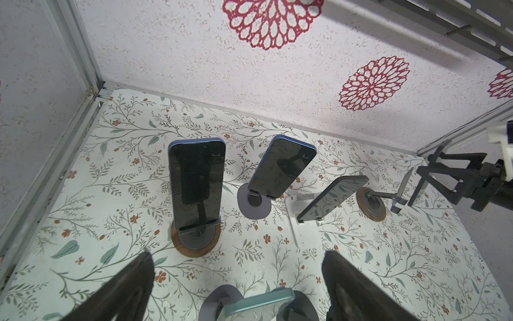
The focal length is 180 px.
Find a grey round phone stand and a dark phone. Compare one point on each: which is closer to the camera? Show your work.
Grey round phone stand: at (255, 210), depth ≈ 40.5 cm
Dark phone: at (344, 186), depth ≈ 30.2 cm
Compare the depths: 30.2 < 40.5
Answer: dark phone
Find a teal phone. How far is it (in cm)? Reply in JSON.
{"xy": [257, 308], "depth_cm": 15.8}
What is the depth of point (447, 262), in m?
0.49
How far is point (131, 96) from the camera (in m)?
0.46
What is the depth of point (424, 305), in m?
0.41
